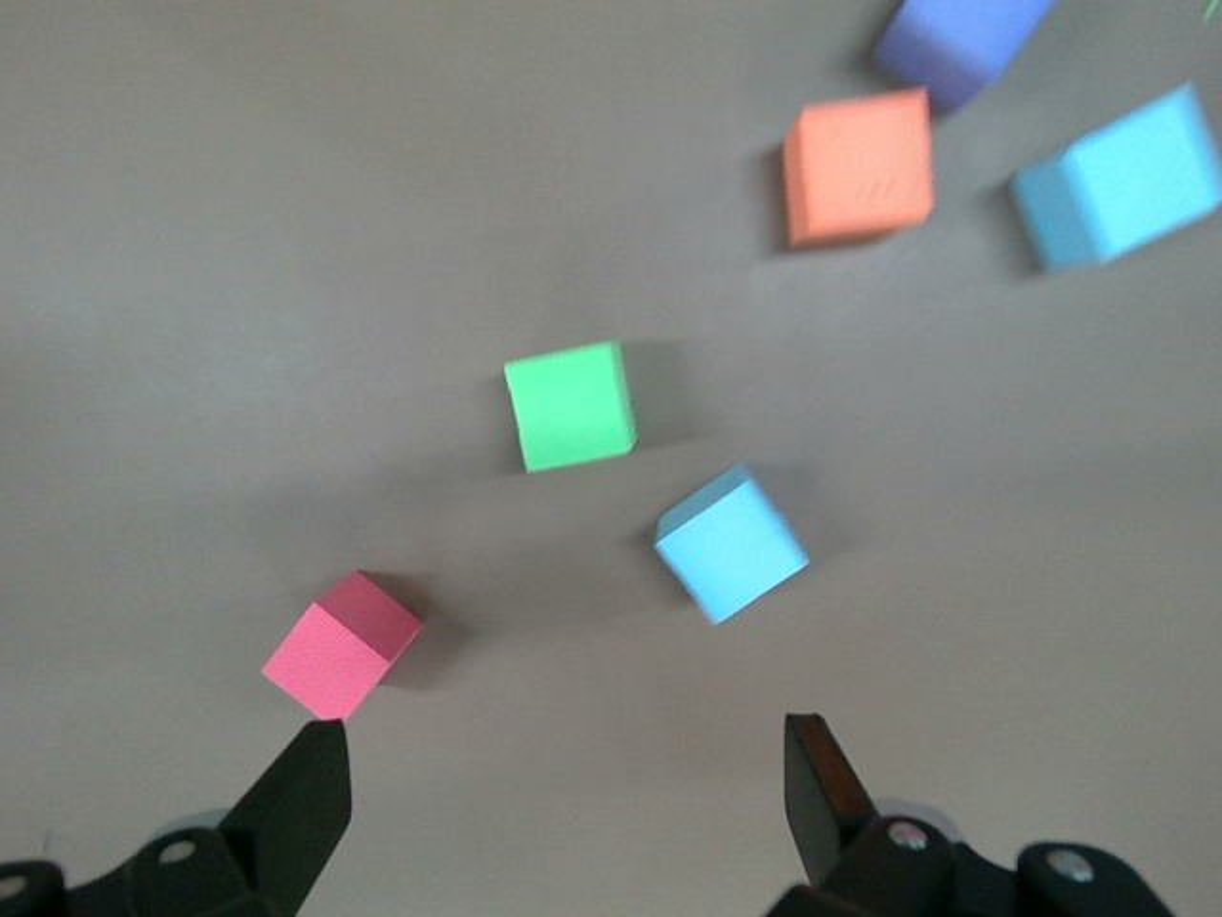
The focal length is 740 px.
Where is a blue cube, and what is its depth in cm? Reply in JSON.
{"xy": [728, 545], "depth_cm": 41.3}
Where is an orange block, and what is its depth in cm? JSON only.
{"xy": [860, 153], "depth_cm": 37.2}
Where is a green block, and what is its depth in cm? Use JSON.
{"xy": [569, 400], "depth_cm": 40.0}
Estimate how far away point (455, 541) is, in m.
0.485
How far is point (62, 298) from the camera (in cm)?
47.9
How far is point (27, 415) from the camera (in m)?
0.494
